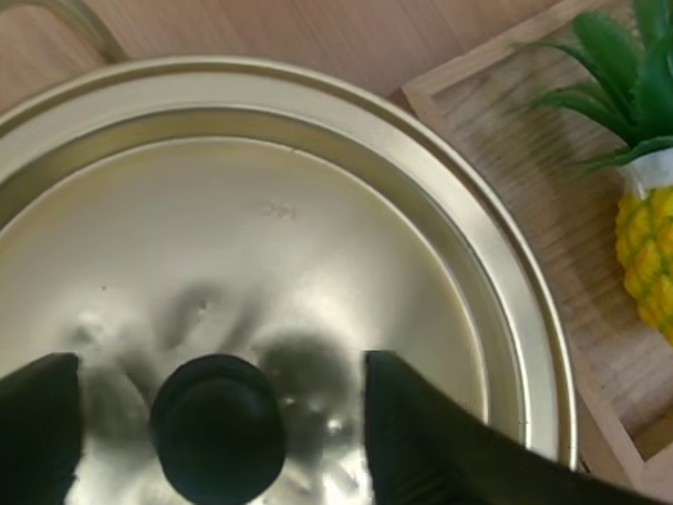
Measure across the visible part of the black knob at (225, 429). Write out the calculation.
True size ≈ 2.4 cm
Edge pixels: (157, 449), (280, 414)
Size in pixels = √((280 - 157)² + (449 - 414)²) = 128 px
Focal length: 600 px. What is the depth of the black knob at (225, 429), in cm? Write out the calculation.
Depth = focal length · true size / size in pixels = 600 · 2.4 / 128 = 11.2 cm
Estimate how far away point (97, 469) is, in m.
0.129
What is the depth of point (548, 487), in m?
0.064
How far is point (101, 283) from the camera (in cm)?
13.7
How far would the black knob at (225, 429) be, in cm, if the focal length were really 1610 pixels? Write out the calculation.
Depth = focal length · true size / size in pixels = 1610 · 2.4 / 128 = 30.2 cm
